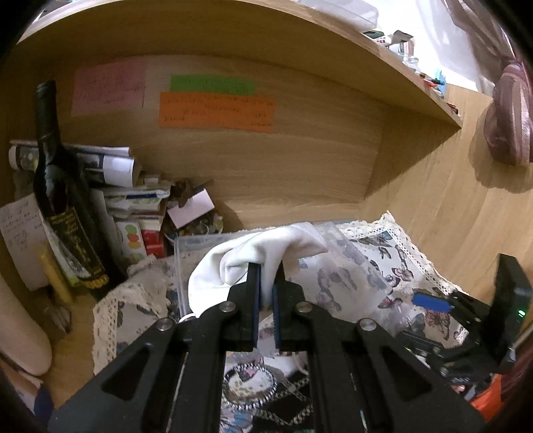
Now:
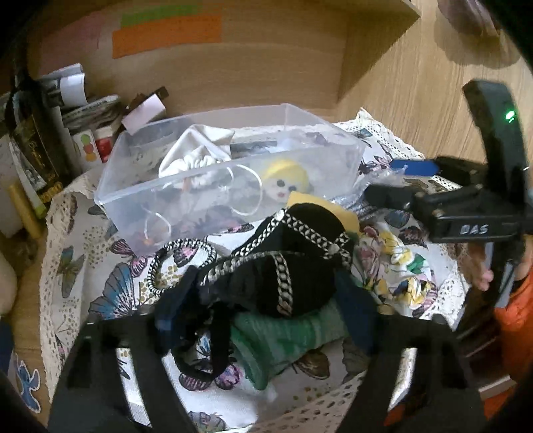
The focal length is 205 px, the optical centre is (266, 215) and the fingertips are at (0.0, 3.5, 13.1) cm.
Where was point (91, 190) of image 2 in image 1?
[150, 303]
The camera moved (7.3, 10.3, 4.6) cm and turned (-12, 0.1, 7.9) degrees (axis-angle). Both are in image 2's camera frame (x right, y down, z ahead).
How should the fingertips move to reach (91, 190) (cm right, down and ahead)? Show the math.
Match in image 1: (150, 303)
Lens distortion: too large to triangulate
Estimated depth: about 16.5 cm
Right of the camera: about -19.5 cm
Down from the camera: about -2.8 cm
Offset = (right, down, depth) - fingertips = (-19.5, -2.8, 16.5) - (0.0, 3.5, 13.1) = (-19.5, -6.3, 3.4) cm
Between the fingers? no
